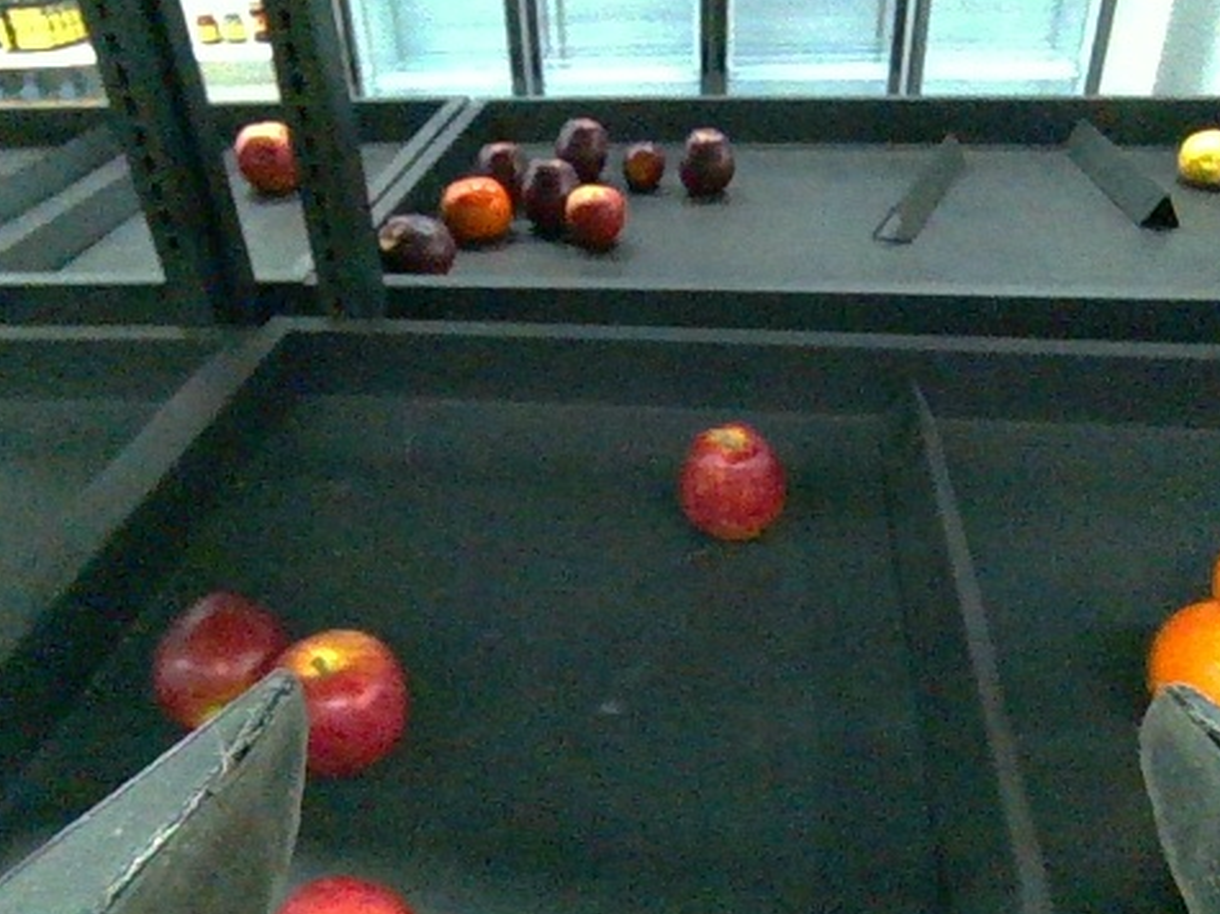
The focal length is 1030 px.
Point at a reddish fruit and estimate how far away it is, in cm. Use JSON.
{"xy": [733, 486], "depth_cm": 76.7}
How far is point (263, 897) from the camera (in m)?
0.088
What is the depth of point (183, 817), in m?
0.076
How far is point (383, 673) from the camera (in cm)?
60.7
